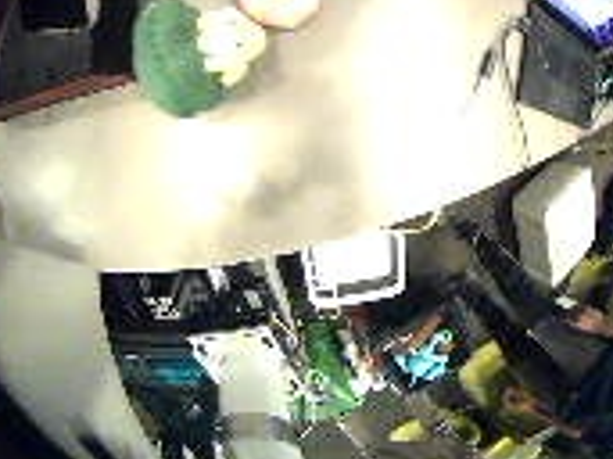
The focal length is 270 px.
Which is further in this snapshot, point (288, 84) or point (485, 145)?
point (485, 145)

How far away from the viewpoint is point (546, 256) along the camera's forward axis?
1.180 metres

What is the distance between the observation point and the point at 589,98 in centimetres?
41.7

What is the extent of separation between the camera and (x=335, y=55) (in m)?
0.336

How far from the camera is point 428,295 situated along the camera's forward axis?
1.454 meters

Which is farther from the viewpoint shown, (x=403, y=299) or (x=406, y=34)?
(x=403, y=299)

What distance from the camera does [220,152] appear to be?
385mm

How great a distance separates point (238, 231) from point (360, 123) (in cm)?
24.8

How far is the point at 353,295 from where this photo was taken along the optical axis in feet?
3.856

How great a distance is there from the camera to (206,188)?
407mm

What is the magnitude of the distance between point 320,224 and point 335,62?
251 millimetres

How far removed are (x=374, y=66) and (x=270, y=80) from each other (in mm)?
161

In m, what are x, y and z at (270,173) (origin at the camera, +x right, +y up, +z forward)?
(-0.053, 0.077, 0.405)

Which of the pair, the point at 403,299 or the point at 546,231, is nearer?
the point at 546,231

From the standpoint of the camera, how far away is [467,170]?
451 millimetres

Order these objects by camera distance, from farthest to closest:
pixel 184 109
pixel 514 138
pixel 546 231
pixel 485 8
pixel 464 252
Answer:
pixel 464 252 → pixel 546 231 → pixel 514 138 → pixel 485 8 → pixel 184 109

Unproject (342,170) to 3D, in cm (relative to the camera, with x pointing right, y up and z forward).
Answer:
(5.3, 8.8, 41.6)

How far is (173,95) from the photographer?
0.268 metres

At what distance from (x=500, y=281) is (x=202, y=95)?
110.9cm

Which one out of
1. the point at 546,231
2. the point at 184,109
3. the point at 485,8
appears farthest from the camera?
the point at 546,231

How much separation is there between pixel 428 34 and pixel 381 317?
135.8cm

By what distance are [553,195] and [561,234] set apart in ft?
0.755

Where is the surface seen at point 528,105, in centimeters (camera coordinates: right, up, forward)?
(45.9, 21.0, 40.1)
